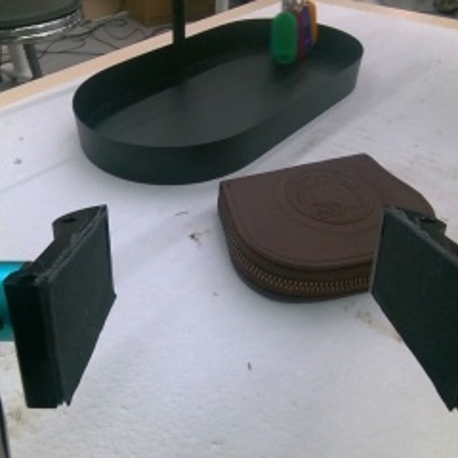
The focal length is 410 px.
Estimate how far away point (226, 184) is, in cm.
23.7
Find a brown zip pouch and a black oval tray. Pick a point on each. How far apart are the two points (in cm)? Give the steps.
Brown zip pouch: pixel (300, 212), depth ≈ 21.4 cm
Black oval tray: pixel (184, 111), depth ≈ 35.3 cm
Difference in the image plane ≈ 11.3 cm
Depth difference = 35.3 − 21.4 = 13.9 cm
Total distance = √(difference in the image plane² + depth difference²) = √(11.3² + 13.9²) = 17.9 cm
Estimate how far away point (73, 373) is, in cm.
8.3
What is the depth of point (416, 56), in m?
0.449
